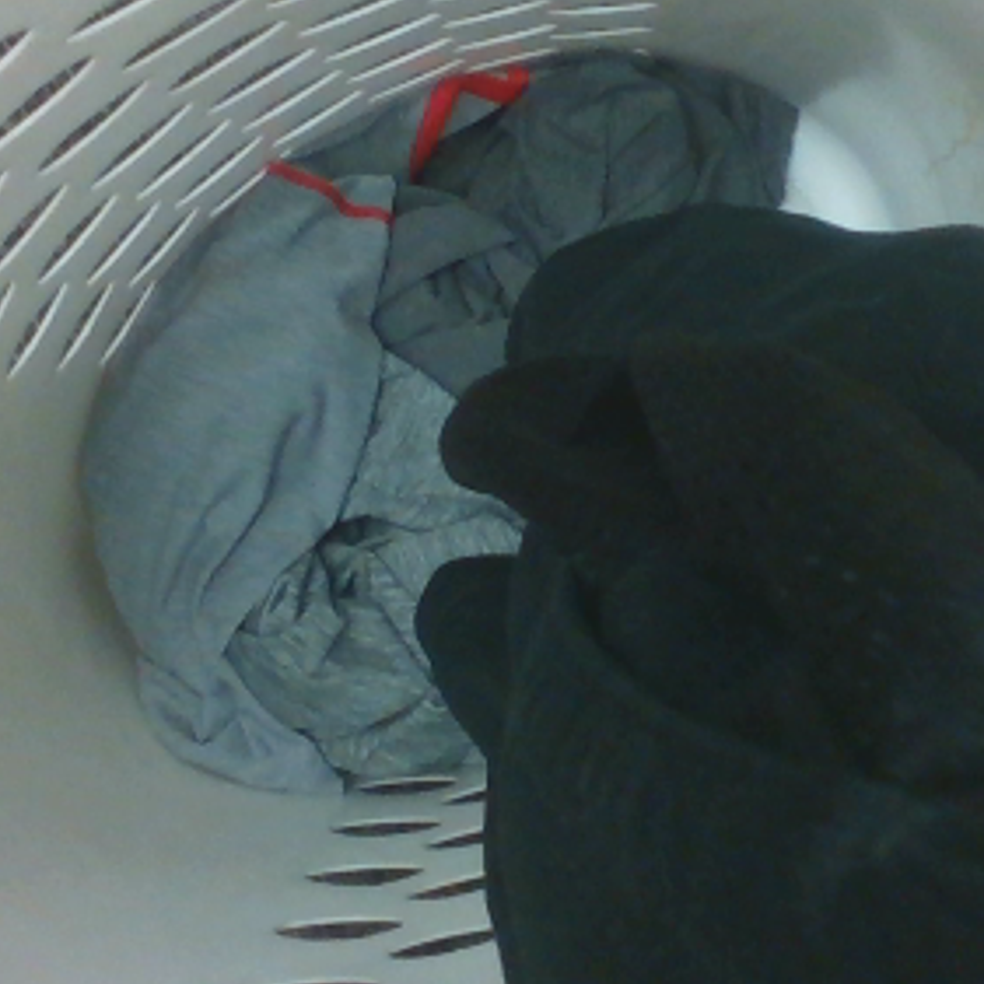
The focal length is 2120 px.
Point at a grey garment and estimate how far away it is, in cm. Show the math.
Position in the image: (222, 446)
Edge pixels: (194, 763), (256, 192)
Size in the image = √((256 - 194)² + (763 - 192)²) = 574 px
Actual size ≈ 25.8 cm
Depth = focal length · actual size / size in the image = 2120 · 25.8 / 574 = 95.3 cm
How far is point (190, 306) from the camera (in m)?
0.946
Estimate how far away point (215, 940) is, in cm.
79.0
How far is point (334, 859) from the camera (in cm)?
89.5
